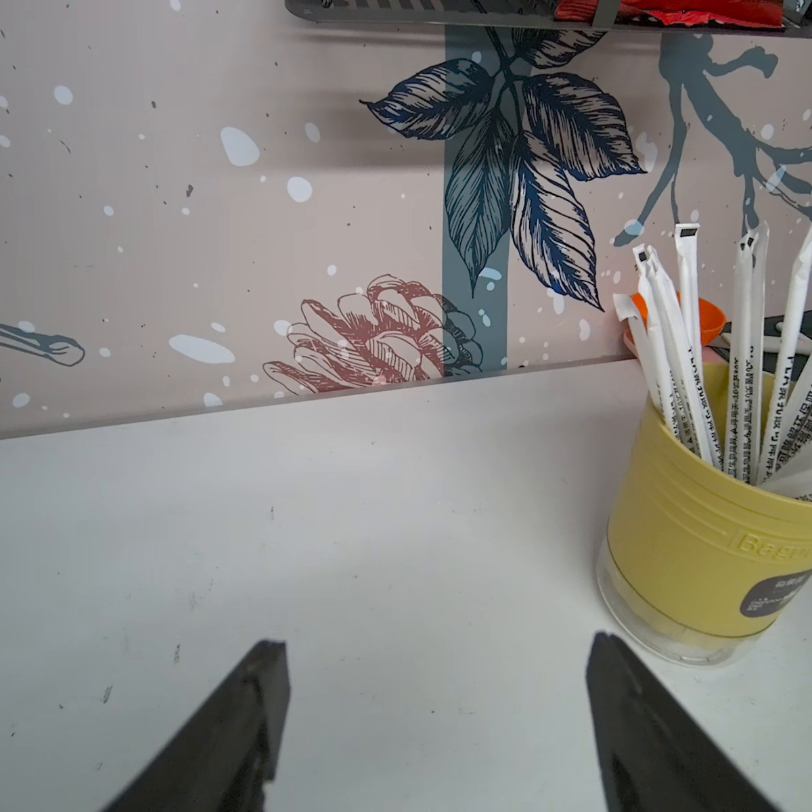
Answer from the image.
**I need to line up with the container at pixel (712, 555). How far sideways, in mm? Just the number. Positive means left.**
-144

**Let me know the depth of the container at pixel (712, 555). Answer in mm. Just the number.**
238

